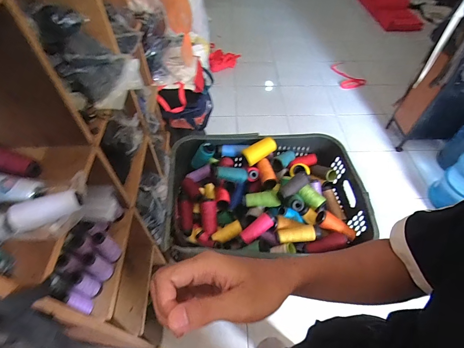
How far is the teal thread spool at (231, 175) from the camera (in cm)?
80.7
